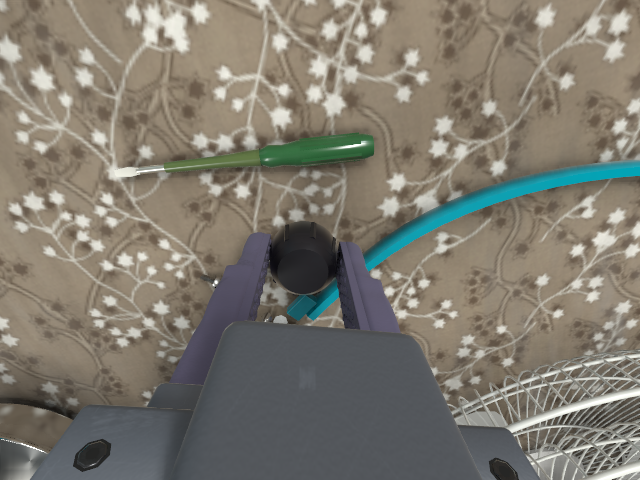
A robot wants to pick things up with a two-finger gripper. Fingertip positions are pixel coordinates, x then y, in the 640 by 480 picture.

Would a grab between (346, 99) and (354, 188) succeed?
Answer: No

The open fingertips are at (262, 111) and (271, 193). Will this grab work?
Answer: Yes

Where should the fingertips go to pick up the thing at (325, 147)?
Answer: [[240, 127], [248, 184]]

